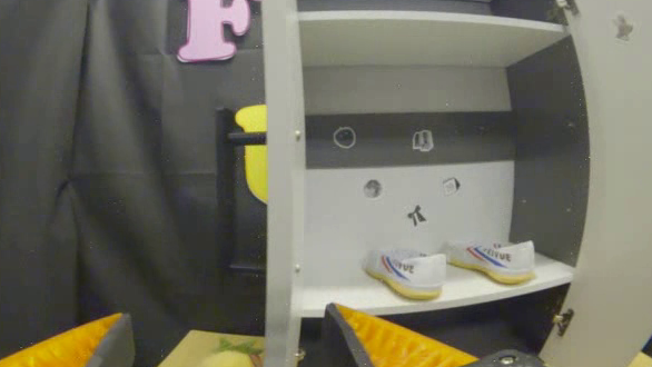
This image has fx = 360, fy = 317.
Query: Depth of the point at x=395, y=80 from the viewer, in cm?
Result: It's 78.5 cm away.
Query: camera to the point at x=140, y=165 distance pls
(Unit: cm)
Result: Approximately 98.1 cm.
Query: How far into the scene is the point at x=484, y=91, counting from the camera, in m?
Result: 0.793 m, roughly.
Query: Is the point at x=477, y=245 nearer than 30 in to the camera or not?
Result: Yes
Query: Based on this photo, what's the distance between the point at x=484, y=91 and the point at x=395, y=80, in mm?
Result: roughly 237 mm
